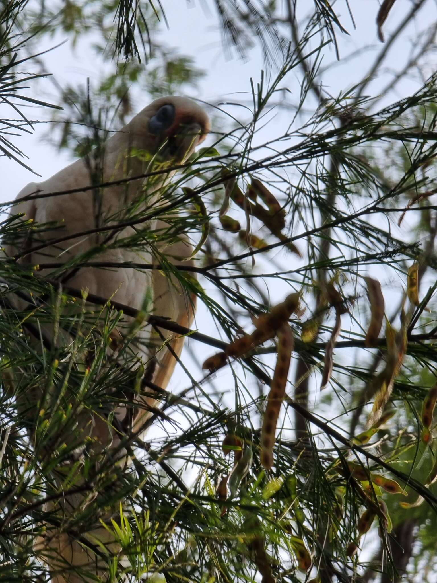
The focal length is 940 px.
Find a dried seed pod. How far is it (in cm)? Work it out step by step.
Position in the image: (275, 394)
Endpoints: (264, 466), (287, 324)
Size in the image = √((287 - 264)² + (466 - 324)²) = 144 px
Physical size ≈ 10.0 cm
Distance = focal length · physical size / size in the image = 940 · 10.0 / 144 = 65.3 cm
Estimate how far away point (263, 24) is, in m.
0.832
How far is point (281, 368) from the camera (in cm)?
64.8
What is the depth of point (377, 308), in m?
0.660
